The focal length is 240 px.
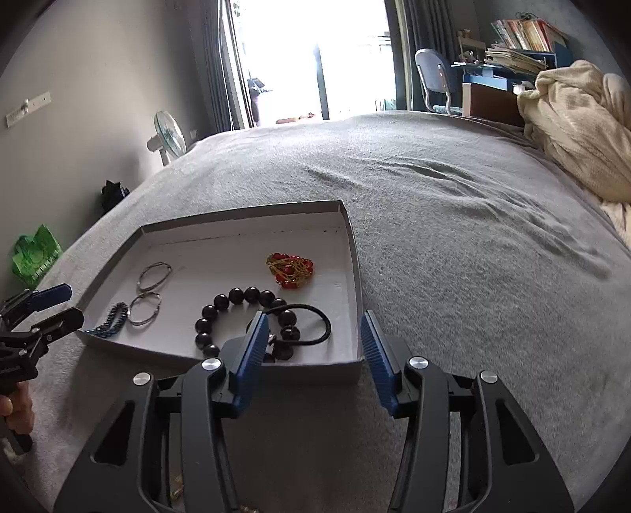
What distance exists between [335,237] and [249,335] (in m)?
0.183

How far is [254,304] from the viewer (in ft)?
0.678

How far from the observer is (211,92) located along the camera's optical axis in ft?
6.094

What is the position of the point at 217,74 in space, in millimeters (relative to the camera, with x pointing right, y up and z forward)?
(-927, 1801, 1725)

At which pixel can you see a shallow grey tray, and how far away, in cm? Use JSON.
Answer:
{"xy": [357, 276], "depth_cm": 17.5}

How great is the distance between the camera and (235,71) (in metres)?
1.856

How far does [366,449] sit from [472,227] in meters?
0.266

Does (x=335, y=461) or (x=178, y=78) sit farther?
(x=178, y=78)

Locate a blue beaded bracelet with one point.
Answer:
(111, 320)

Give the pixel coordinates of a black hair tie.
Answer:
[312,324]

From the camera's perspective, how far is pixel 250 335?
0.098 metres

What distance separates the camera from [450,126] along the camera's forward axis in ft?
2.244

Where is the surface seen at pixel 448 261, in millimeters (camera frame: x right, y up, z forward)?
(135, -3, 213)

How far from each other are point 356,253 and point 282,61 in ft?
9.685

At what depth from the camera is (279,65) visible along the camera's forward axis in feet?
6.952

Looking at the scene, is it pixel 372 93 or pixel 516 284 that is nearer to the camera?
pixel 516 284

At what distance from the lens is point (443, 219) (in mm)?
268

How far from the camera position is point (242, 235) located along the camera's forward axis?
0.293 meters

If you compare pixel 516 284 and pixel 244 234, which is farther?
pixel 244 234

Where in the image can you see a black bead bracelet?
(241, 316)

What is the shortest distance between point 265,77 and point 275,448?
3.176m
